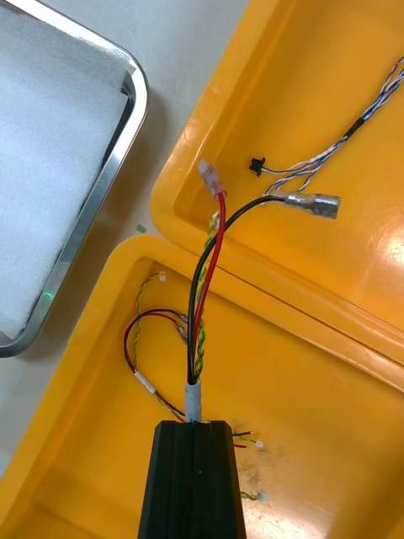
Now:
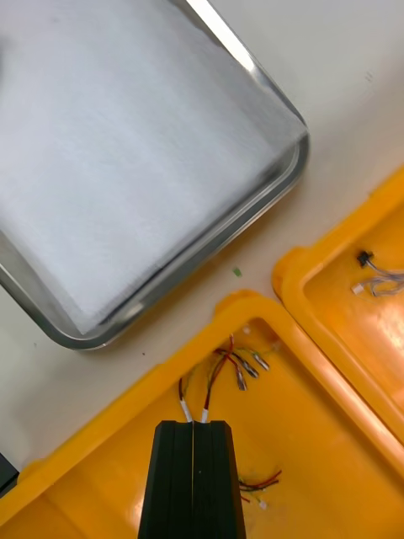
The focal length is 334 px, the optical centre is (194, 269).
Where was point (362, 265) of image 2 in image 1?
[258, 174]
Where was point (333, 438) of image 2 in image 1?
[302, 360]
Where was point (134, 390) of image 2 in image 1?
[56, 372]
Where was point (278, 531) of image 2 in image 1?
[284, 473]
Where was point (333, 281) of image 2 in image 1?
[237, 201]
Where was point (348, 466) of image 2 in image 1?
[328, 383]
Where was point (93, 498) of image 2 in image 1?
[94, 497]
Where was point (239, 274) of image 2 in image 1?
[144, 230]
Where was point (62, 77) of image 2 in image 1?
out of view
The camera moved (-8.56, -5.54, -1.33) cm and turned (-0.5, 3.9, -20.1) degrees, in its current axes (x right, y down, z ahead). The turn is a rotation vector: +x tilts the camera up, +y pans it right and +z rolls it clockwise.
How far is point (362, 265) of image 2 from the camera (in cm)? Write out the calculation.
Same point in image 1: (258, 174)
Lens distortion: small
Without the rotation = (258, 174) rotated by (0.5, -3.9, 20.1) degrees = (264, 196)
Shift in x = 264 - 362 = -98 px
Pixels from centre = 264 - 194 = 70 px
Depth = (focal length · move right - pixels from centre · move ahead) / shift = (334 · (-8.56) - 70 · (-1.33)) / (-98) = (-2859.04 - (-93.1)) / (-98) = -2765.94 / (-98) = 28.2 cm
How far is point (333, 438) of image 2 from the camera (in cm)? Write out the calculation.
Same point in image 1: (302, 360)
Lens distortion: small
Without the rotation = (302, 360) rotated by (0.5, -3.9, 20.1) degrees = (241, 383)
Shift in x = 241 - 333 = -92 px
Pixels from centre = 241 - 194 = 47 px
Depth = (focal length · move right - pixels from centre · move ahead) / shift = (334 · (-8.56) - 47 · (-1.33)) / (-92) = (-2859.04 - (-62.51)) / (-92) = -2796.53 / (-92) = 30.4 cm
